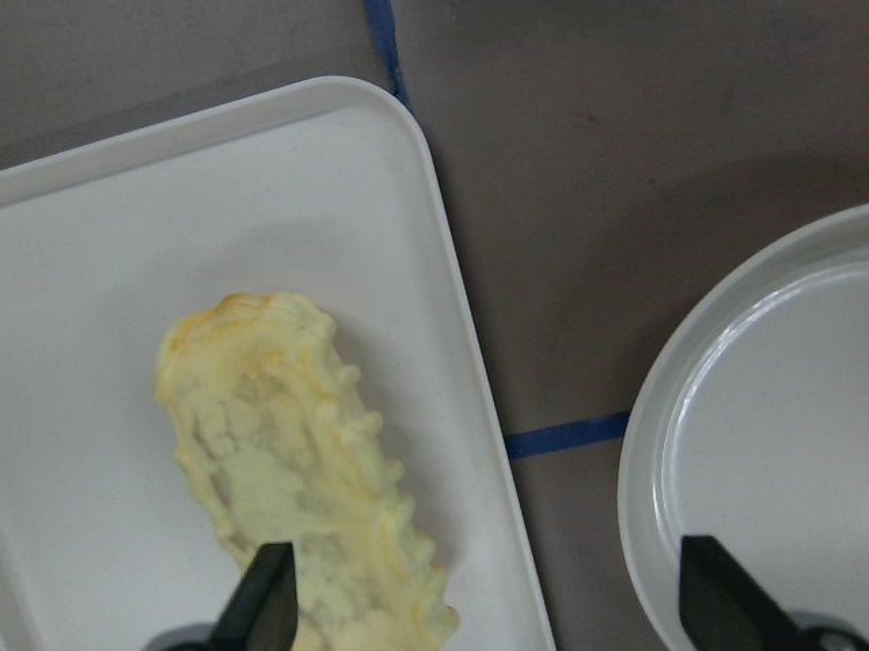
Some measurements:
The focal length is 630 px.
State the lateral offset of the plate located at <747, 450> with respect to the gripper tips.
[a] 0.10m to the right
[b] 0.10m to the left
[a] 0.10m to the right
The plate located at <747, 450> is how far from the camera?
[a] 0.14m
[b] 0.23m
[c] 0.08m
[b] 0.23m
